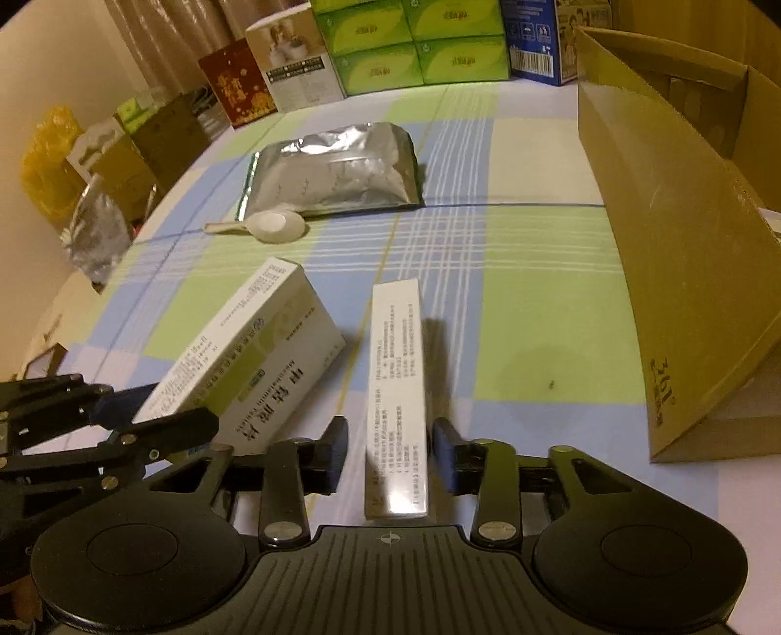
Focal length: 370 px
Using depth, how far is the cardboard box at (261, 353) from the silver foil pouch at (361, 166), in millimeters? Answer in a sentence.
The Euclidean distance from the cardboard box at (261, 353) to the silver foil pouch at (361, 166) measures 197 mm.
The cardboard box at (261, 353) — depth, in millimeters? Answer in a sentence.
Relative to the camera, the cardboard box at (261, 353) sits at a depth of 182 mm.
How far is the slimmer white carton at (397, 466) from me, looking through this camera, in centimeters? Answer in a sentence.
Along the camera's viewing axis, the slimmer white carton at (397, 466) is 11.6 cm out.
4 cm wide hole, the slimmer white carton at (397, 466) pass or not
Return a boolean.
true
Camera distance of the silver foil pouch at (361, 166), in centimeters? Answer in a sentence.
The silver foil pouch at (361, 166) has a depth from the camera of 29.3 cm.
